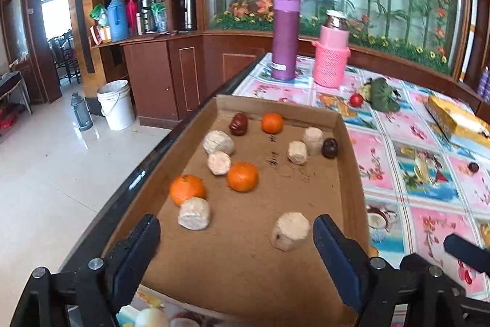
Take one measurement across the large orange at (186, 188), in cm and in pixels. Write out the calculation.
Physical size ≈ 3.7 cm
Edges: (169, 194), (203, 184)
Apparent size = √((203 − 169)² + (194 − 184)²) = 35 px
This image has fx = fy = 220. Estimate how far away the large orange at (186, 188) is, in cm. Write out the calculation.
Distance from the camera = focal length × physical size ÷ apparent size = 220 × 3.7 ÷ 35 = 23.3 cm
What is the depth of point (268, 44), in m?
1.265
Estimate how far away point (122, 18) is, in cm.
129.1
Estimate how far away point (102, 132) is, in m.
1.750
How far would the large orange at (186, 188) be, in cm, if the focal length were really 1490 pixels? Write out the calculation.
Distance from the camera = focal length × physical size ÷ apparent size = 1490 × 3.7 ÷ 35 = 157.5 cm
